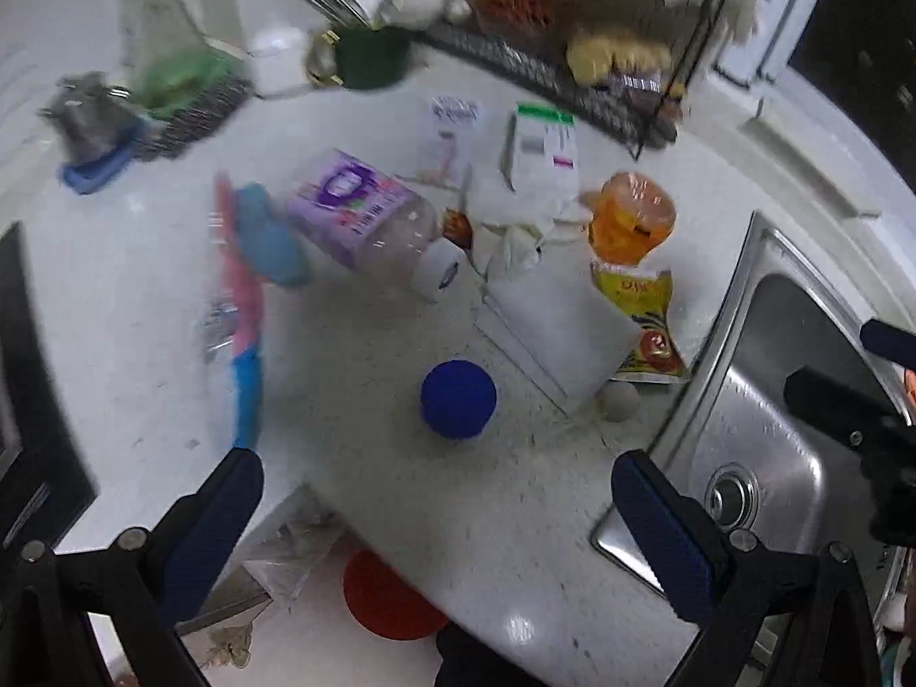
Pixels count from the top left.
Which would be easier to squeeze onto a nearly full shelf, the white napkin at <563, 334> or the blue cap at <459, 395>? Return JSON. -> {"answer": "the blue cap"}
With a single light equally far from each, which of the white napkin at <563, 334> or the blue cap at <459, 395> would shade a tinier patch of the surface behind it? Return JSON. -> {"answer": "the blue cap"}
